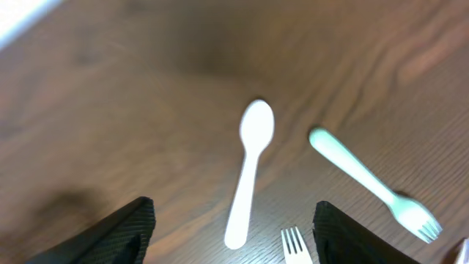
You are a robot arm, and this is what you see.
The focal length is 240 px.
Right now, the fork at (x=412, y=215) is twenty-three centimetres from the gripper tips.
